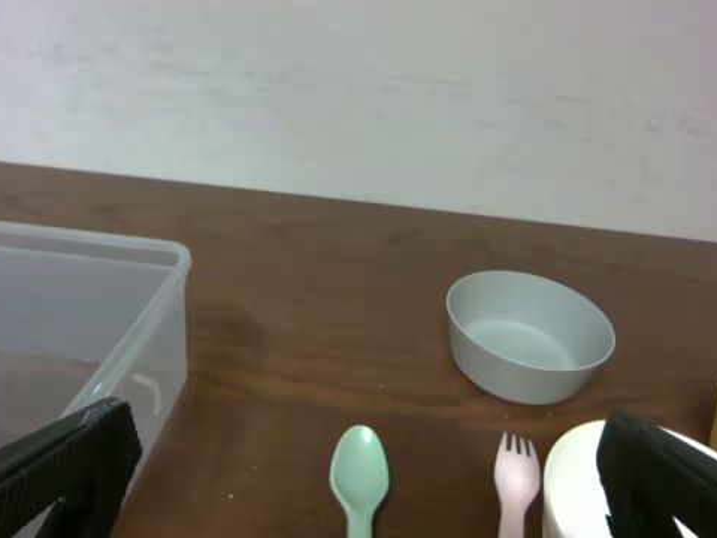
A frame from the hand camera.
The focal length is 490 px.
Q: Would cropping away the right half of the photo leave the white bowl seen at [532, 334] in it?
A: no
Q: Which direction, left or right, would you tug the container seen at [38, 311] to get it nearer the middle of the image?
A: right
